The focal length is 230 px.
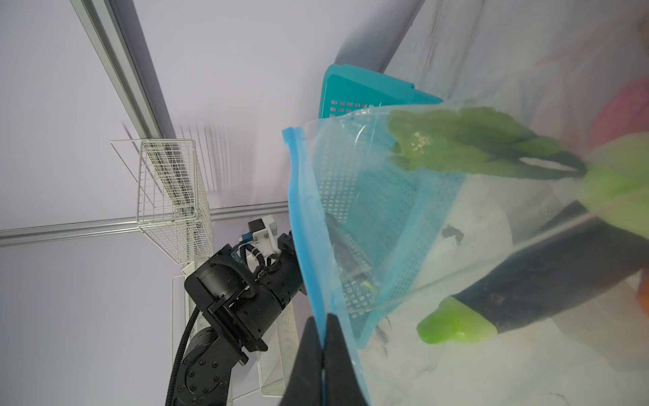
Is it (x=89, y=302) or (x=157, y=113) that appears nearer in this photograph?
(x=157, y=113)

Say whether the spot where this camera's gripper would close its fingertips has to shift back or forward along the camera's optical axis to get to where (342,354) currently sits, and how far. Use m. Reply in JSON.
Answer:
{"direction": "back", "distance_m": 0.023}

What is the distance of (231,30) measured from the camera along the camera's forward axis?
30.9 centimetres

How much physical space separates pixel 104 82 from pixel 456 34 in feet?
1.549

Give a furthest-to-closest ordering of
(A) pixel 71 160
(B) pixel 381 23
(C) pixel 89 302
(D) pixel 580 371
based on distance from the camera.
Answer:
(C) pixel 89 302, (A) pixel 71 160, (B) pixel 381 23, (D) pixel 580 371

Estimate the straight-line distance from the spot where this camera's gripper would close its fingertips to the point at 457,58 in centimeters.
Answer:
32.0

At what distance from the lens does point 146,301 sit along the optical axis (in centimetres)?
61.6

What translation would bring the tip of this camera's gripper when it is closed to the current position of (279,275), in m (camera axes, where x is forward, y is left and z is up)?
(0.224, 0.057, -0.054)

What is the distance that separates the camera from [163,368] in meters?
0.570

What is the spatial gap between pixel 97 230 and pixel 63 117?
0.417m

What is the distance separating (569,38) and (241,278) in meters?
0.389

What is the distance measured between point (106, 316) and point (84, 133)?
45.8cm

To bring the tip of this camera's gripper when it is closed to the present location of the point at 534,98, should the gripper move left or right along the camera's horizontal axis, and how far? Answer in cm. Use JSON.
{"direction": "right", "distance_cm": 20.0}

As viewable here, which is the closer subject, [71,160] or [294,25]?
[294,25]

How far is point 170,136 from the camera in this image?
43.6 cm

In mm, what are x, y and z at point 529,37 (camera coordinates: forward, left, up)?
(210, -194, 137)

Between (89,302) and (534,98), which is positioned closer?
(534,98)

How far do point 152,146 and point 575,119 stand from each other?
1.826 ft

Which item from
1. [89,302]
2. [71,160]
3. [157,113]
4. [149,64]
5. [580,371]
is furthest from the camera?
[89,302]

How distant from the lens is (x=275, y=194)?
0.779 meters

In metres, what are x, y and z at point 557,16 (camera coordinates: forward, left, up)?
(0.192, -0.201, 0.143)

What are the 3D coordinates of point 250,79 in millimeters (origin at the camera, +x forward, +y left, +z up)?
(380, 117, 183)

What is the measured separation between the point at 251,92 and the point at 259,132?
103 millimetres

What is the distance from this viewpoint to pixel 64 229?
608 millimetres

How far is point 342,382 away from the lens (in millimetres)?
62

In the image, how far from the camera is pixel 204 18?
29.0 centimetres

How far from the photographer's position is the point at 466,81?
0.873 ft
